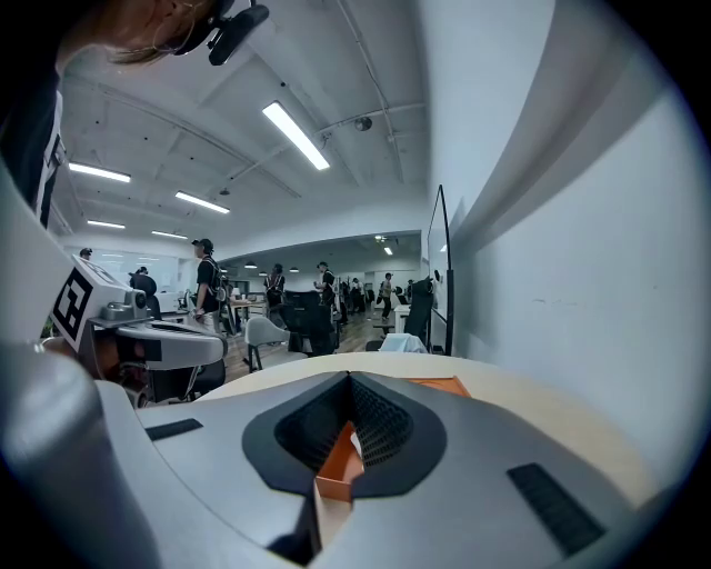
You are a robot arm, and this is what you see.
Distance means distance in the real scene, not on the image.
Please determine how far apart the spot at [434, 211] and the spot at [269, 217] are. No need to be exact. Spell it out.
Three hundred ninety-eight centimetres.
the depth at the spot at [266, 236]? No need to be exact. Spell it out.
Three hundred eighty-seven centimetres.
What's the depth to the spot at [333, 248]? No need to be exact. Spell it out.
Four hundred sixty centimetres.
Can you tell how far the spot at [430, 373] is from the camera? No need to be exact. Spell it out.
Fifty-two centimetres.
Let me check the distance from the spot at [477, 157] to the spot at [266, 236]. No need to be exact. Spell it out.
Four hundred thirty-eight centimetres.
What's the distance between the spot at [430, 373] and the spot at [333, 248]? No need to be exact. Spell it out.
Four hundred thirty-nine centimetres.
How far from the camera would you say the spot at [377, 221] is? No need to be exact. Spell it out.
Three hundred centimetres.
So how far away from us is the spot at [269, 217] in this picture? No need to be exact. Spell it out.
Three hundred eighty-three centimetres.
